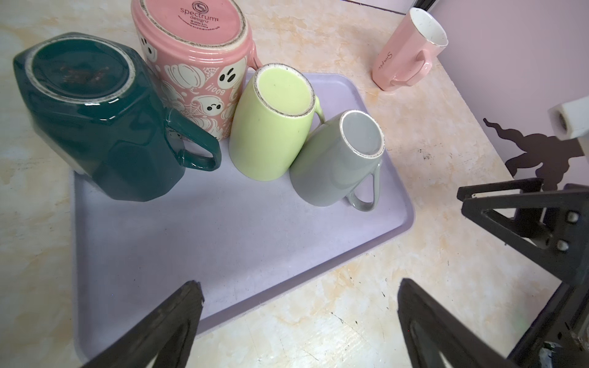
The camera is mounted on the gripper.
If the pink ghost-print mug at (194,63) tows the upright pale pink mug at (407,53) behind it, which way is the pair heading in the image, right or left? left
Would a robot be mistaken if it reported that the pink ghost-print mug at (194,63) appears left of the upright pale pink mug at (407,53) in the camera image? no
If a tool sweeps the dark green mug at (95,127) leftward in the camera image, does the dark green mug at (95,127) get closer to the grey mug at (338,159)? no
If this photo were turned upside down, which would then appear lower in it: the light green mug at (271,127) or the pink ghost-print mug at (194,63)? the pink ghost-print mug
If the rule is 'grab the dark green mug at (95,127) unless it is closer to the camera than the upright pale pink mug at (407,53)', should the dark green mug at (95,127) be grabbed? no
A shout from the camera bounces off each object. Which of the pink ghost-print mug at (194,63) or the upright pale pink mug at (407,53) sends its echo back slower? the upright pale pink mug
